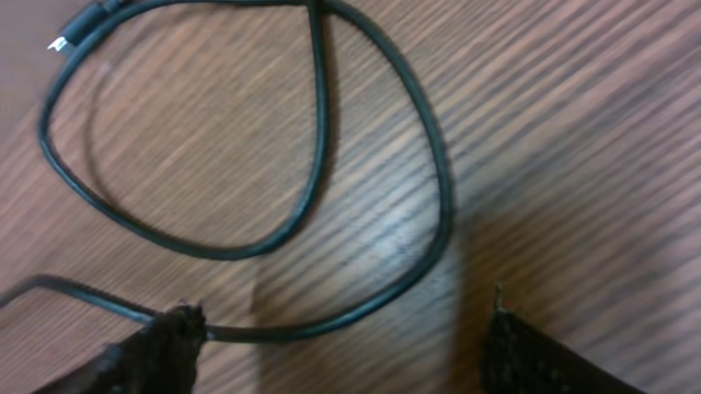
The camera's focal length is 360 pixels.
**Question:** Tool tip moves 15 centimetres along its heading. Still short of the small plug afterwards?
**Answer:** No

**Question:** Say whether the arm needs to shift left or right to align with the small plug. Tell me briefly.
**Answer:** Left, judging by the image.

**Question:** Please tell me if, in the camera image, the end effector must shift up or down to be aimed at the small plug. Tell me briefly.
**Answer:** Should be up.

